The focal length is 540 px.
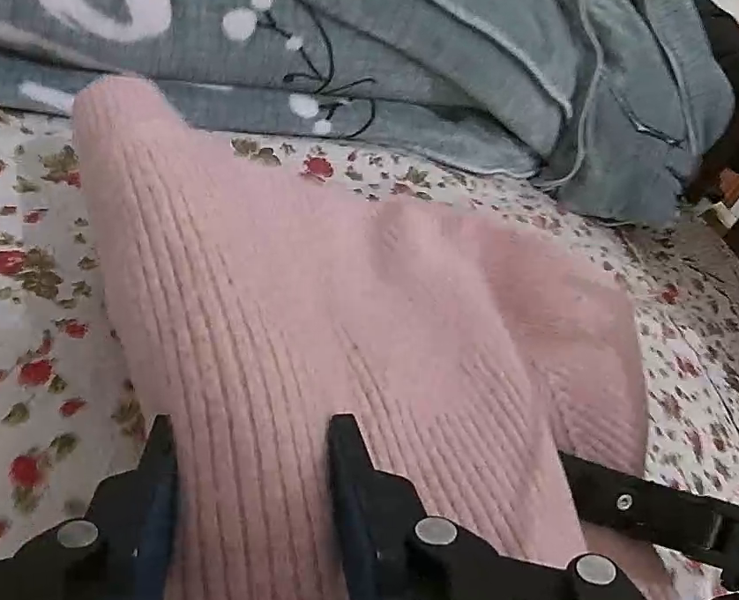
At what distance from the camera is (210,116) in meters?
0.323

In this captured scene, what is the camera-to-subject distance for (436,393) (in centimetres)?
15.0

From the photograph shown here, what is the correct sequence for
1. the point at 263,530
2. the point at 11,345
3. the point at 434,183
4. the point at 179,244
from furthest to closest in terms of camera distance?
the point at 434,183, the point at 11,345, the point at 179,244, the point at 263,530

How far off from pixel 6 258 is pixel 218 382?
0.529ft

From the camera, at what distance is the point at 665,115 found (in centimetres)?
51.5

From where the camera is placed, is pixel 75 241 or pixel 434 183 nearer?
pixel 75 241

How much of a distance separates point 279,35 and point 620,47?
0.373 metres

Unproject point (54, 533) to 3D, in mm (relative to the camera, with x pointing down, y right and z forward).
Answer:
(37, -46, 67)

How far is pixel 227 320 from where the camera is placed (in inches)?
4.47

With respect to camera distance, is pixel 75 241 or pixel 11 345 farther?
pixel 75 241

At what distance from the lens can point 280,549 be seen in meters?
0.099

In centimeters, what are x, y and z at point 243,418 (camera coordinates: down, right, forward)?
(2.3, -2.4, 10.2)

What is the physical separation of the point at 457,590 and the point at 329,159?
1.093 ft

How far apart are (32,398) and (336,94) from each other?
30.0 cm

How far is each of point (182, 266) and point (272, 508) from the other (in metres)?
0.058

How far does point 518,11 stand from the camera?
0.428 meters

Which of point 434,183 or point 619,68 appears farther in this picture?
point 619,68

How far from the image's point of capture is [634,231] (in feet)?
2.114

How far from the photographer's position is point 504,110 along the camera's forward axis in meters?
0.452

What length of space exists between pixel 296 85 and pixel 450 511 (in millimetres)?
307

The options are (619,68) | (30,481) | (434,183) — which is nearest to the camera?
(30,481)

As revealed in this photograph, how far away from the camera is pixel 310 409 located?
11.4cm

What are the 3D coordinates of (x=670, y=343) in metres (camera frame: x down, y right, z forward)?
(0.041, 0.296, 0.467)
